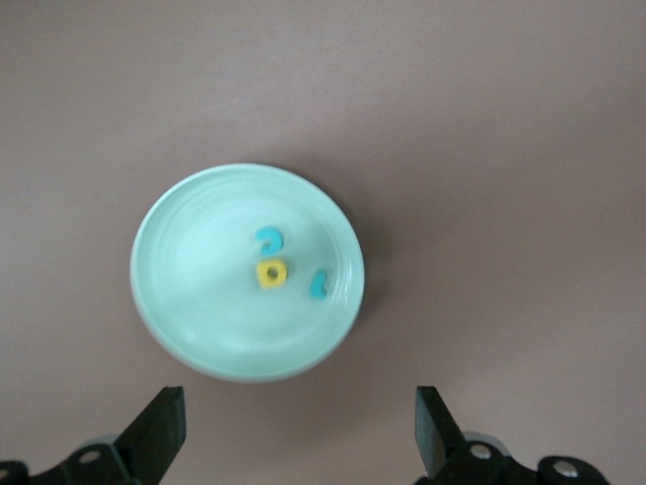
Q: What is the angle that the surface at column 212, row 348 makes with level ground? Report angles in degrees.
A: 27
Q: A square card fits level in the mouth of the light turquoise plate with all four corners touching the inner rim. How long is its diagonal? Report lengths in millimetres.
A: 189
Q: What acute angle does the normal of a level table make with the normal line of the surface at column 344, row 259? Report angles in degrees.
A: 29
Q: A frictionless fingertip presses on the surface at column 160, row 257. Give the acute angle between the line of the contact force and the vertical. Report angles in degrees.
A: 25
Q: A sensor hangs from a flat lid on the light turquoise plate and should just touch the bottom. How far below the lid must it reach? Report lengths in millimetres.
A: 19
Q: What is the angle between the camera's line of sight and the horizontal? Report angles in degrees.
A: 74
